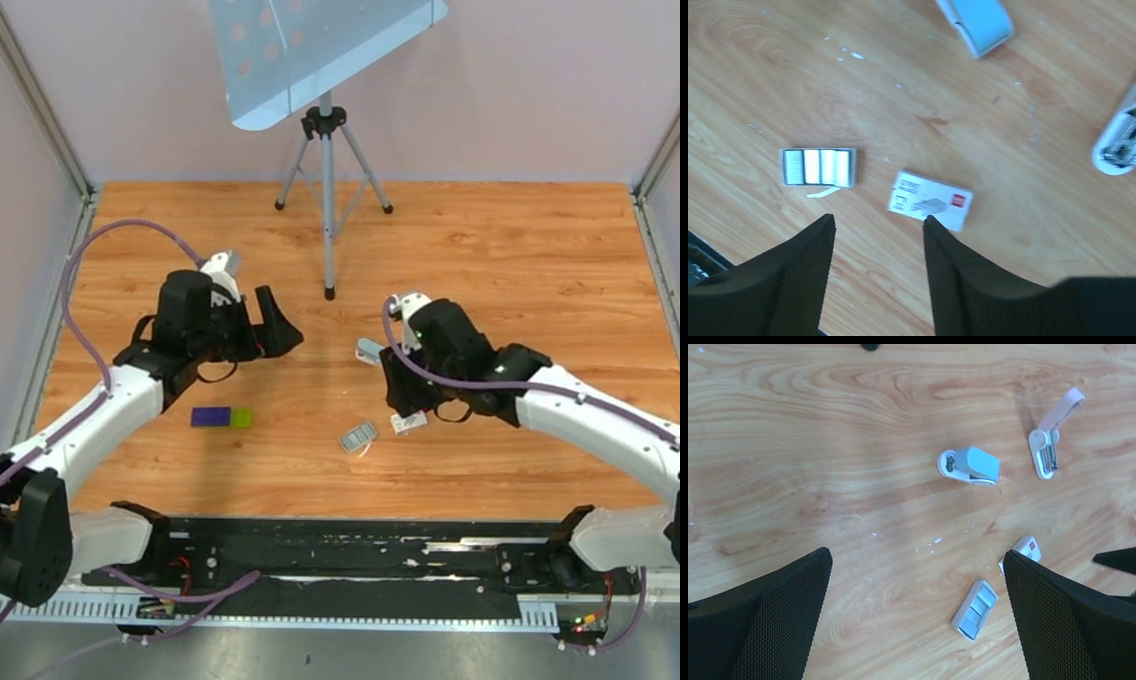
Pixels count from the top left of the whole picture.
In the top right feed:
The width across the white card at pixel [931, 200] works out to 1.2 inches.
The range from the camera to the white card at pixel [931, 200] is 9.1 inches.
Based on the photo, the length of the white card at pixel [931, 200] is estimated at 2.2 inches.
